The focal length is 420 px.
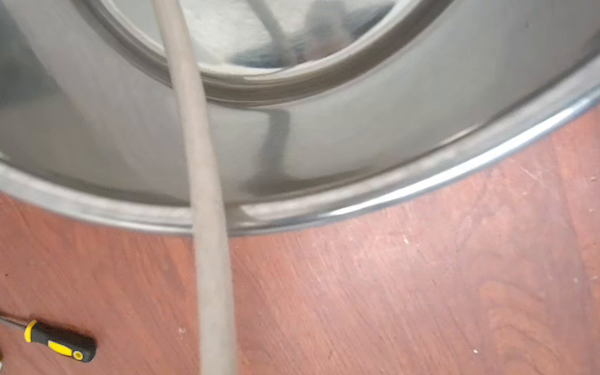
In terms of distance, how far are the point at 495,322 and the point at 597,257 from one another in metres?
0.07

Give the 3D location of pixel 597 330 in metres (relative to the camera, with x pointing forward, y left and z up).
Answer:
(0.304, -0.182, -0.085)

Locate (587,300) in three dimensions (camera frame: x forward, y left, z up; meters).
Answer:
(0.297, -0.172, -0.065)

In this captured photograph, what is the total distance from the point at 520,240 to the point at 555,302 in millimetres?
48

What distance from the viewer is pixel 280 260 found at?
0.965 feet

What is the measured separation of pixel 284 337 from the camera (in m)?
0.32

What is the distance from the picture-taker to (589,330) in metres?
0.30

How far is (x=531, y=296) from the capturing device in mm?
298

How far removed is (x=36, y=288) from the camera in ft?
1.01

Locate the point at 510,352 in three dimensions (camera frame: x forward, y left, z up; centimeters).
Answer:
(31.3, -13.7, -10.4)

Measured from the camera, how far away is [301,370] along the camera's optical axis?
325mm

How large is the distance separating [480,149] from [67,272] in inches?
12.20

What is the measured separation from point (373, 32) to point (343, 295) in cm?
16.1

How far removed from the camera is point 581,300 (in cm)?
29.7

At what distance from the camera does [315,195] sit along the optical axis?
0.10 meters

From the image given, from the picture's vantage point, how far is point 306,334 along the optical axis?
31.4 centimetres

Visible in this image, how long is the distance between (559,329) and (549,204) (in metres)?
0.08
